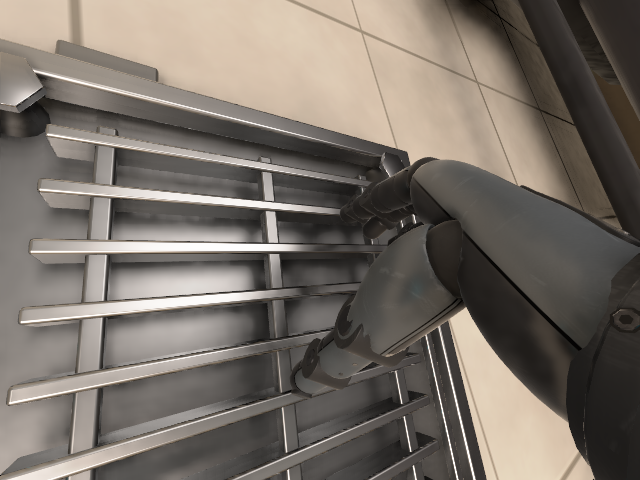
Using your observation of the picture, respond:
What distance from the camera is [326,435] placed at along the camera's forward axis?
170 mm

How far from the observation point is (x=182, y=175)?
0.658 ft

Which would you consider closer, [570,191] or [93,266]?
[93,266]

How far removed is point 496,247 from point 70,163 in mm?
226

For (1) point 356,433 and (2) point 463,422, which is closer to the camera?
(1) point 356,433

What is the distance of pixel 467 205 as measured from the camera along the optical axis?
0.266 feet

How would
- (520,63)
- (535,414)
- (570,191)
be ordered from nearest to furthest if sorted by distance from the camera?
1. (535,414)
2. (570,191)
3. (520,63)

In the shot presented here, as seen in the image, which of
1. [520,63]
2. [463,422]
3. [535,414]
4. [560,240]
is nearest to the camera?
[560,240]

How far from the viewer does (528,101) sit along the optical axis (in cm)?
71.5

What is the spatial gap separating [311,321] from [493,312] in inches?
6.77

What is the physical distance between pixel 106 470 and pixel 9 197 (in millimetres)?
153

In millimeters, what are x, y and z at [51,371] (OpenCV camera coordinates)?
(-136, 67, 139)

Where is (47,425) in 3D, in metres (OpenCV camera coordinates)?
(-0.132, 0.090, 0.133)

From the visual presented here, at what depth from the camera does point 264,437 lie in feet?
0.587

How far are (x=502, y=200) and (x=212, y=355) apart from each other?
0.494 feet

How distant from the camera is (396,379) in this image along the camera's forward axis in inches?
8.27

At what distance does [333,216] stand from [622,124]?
6.087 ft

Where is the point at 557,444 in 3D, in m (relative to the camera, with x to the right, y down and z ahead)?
(0.308, 0.266, 0.355)

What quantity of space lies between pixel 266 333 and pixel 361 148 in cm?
19.2

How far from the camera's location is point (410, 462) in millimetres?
192

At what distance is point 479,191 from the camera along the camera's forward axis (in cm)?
8.2

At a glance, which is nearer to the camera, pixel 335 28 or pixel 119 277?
pixel 119 277

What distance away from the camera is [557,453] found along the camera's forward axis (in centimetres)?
35.0
